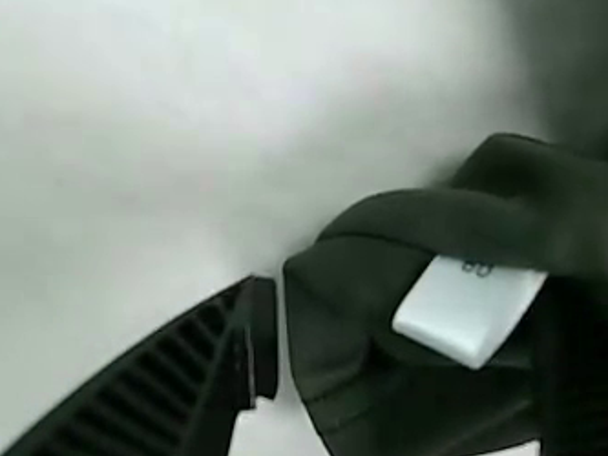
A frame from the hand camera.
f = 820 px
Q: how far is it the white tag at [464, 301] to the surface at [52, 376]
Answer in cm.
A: 9.2 cm
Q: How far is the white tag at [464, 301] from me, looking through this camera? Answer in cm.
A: 11.7 cm
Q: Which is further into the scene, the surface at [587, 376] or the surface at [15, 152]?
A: the surface at [15, 152]
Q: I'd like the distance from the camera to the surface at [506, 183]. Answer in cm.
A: 12.5 cm
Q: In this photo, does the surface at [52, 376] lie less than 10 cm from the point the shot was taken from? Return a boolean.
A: false
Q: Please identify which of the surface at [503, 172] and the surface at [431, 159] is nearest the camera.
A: the surface at [503, 172]
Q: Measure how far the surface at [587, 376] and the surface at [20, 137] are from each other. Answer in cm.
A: 10.3 cm
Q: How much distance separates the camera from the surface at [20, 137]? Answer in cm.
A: 14.8 cm
